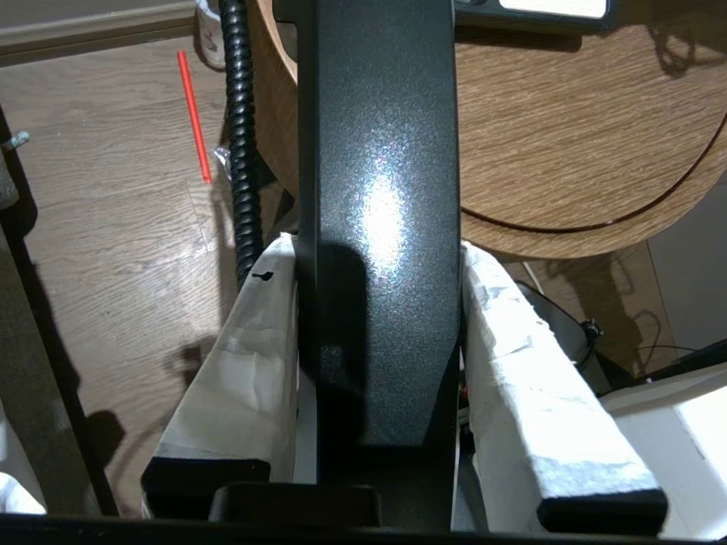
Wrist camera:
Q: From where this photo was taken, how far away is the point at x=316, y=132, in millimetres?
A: 99 mm
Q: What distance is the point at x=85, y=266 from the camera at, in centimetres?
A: 76.2 cm
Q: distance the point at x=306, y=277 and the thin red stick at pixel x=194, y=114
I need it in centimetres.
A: 83.1 cm
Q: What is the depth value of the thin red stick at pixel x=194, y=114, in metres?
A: 0.831 m
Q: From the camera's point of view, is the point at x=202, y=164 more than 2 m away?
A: No
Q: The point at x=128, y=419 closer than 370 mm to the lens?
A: No
